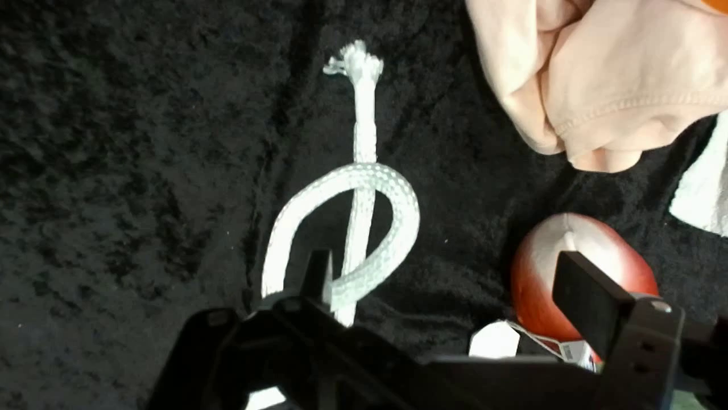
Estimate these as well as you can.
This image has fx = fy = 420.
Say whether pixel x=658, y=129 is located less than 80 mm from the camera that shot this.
No.

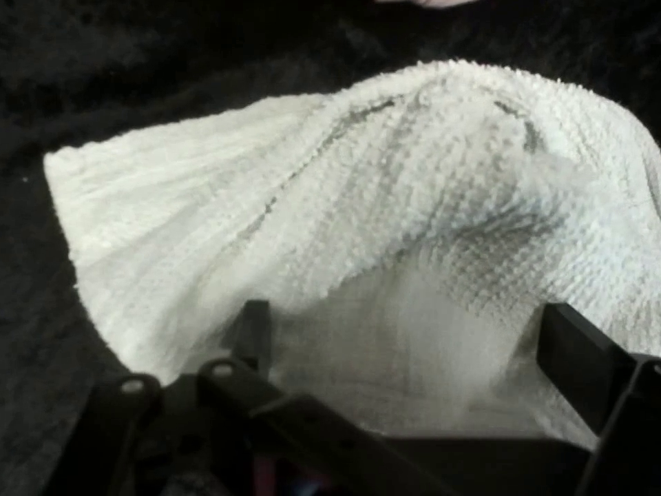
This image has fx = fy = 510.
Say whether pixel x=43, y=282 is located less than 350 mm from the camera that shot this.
Yes.

